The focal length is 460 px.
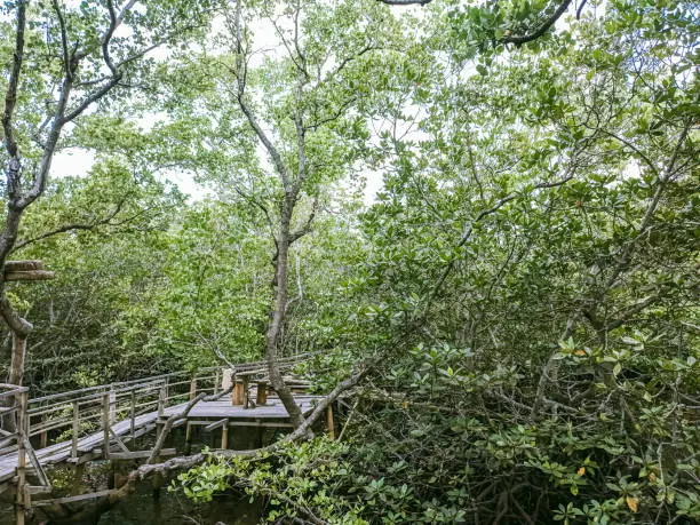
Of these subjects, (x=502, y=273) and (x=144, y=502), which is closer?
(x=502, y=273)

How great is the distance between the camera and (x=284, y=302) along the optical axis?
7051 millimetres

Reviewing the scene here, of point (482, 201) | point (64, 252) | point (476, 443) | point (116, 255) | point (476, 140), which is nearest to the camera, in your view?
point (476, 443)

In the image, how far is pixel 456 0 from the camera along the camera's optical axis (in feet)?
10.1

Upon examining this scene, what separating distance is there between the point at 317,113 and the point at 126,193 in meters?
4.42

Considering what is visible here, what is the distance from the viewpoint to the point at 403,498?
4.25 m

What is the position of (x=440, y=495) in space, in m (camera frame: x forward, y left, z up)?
(5.20, -1.03, -2.64)

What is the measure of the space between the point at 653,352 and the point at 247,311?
924cm

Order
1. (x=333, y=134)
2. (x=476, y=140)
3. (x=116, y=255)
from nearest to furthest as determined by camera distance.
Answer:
(x=476, y=140) < (x=333, y=134) < (x=116, y=255)

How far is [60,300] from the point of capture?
50.0 ft

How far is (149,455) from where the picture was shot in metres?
7.84

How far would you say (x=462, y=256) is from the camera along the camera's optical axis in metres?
3.92

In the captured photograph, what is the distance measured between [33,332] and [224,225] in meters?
8.11

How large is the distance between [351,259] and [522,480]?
2.99 m

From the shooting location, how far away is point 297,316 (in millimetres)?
18062

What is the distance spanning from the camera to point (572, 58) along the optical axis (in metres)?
4.63

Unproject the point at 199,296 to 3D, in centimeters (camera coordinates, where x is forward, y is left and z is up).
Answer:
(864, 283, -64)

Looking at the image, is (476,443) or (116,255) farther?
(116,255)

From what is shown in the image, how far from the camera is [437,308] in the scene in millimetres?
4754

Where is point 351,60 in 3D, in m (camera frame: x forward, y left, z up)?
(7.57, -0.03, 3.33)

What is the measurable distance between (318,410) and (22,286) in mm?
12532

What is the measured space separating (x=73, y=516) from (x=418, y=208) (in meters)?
7.39

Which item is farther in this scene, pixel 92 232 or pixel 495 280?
pixel 92 232
